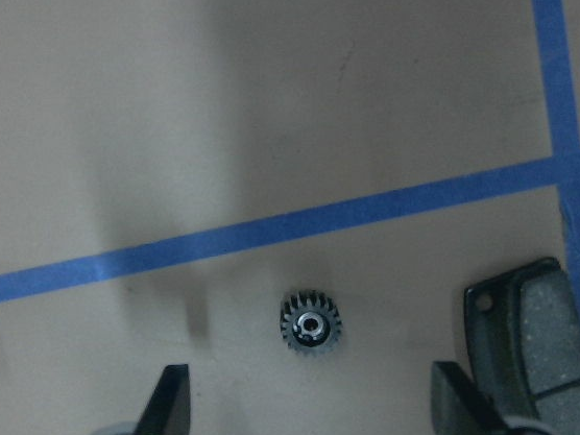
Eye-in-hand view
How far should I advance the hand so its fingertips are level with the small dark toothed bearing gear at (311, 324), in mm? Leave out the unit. 15
